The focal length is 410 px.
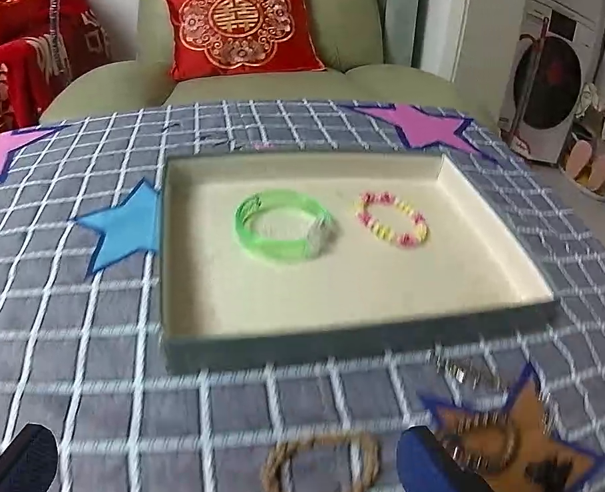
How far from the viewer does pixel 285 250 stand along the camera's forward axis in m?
0.303

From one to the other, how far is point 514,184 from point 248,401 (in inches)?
17.49

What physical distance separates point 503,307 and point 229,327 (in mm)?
186

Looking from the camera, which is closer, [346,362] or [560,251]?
[346,362]

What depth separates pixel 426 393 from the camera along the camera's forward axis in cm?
23.8

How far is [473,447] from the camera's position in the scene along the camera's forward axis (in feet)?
0.689

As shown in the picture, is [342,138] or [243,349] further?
[342,138]

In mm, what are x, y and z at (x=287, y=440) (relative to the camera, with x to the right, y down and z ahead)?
(-6, 103, 202)

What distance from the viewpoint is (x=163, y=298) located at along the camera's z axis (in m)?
0.231

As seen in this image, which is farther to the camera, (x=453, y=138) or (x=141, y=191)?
(x=453, y=138)

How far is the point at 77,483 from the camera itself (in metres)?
0.163

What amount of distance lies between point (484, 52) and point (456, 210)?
3.650ft

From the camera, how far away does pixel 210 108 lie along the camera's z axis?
545 mm

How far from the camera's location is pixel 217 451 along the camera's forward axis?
0.630 feet

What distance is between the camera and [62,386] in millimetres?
206

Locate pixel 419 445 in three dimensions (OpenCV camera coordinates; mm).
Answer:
(33, 50, 96)

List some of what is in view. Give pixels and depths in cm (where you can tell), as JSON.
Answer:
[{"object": "cream-lined tray", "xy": [498, 291], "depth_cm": 31.8}, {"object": "pink-and-yellow bead bracelet", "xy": [392, 220]}, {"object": "checked tablecloth", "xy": [62, 361], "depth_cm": 21.9}, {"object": "green bangle", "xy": [282, 235]}, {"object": "braided rope bracelet", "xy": [322, 471]}]

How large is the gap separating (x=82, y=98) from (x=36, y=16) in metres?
0.482
